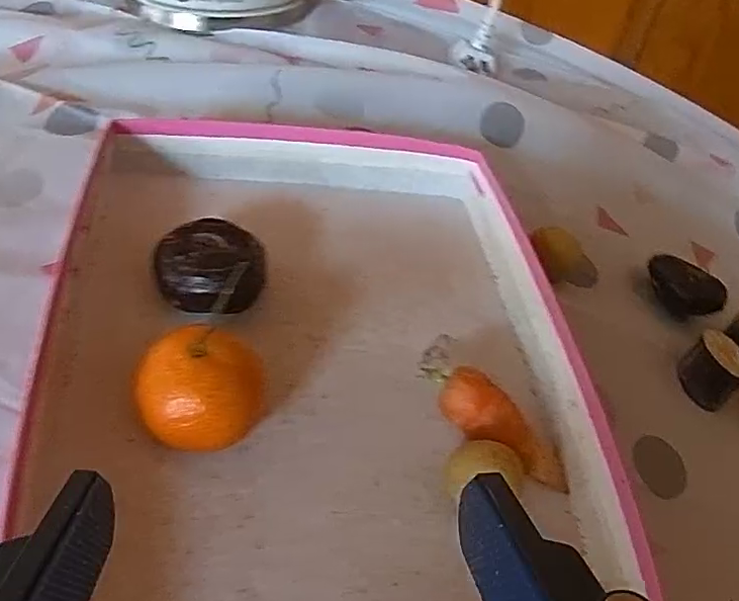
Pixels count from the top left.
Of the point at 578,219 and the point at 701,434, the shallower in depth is the point at 701,434.
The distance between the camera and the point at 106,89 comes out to 33.7 centimetres.
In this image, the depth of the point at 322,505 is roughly 19.3 centimetres.
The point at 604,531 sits 19.4 centimetres from the camera.
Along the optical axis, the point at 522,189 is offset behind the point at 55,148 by 6.6 centimetres.
